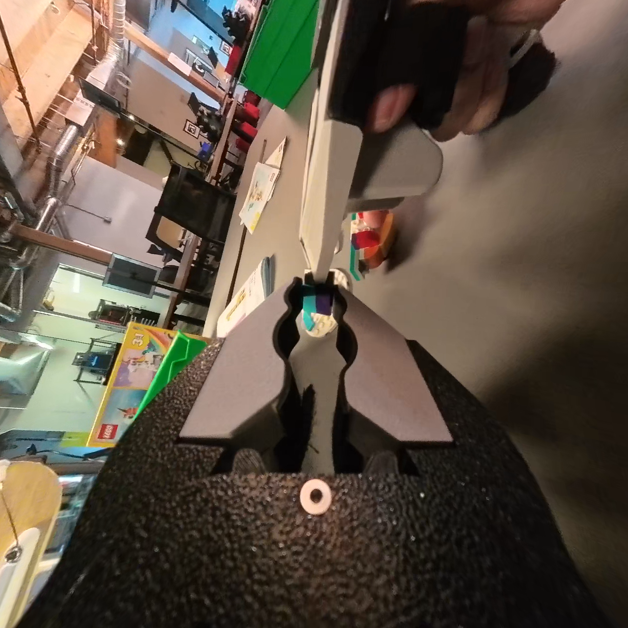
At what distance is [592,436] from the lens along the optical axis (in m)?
0.089

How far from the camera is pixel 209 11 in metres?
4.806

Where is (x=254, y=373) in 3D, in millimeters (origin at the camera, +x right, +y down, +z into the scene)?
(-18, 18, 81)

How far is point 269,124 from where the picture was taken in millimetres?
676

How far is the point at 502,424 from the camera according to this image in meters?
0.110

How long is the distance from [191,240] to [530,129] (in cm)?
268.0

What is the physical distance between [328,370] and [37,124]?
670.4 centimetres

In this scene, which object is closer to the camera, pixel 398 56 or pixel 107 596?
pixel 107 596

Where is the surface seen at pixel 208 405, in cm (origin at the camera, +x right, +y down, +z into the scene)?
(-2.8, 2.5, 7.1)

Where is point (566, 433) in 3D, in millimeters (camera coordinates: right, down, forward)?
(90, 42, 94)

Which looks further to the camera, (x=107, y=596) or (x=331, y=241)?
(x=331, y=241)

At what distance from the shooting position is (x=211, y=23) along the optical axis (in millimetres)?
4839

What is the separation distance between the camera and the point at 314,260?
125 millimetres

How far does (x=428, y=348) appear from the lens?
146mm

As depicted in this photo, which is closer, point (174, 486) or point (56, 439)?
point (174, 486)

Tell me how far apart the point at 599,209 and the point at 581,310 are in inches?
1.62

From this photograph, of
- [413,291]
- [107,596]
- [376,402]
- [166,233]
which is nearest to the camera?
[107,596]

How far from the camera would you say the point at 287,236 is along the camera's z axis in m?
0.364

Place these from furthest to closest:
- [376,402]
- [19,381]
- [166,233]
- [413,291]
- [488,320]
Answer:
[19,381] > [166,233] > [413,291] > [488,320] > [376,402]

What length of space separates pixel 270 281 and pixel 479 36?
296 mm

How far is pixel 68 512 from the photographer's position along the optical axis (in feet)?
13.545

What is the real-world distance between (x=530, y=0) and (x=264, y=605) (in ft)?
0.659

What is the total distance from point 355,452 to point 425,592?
0.448ft
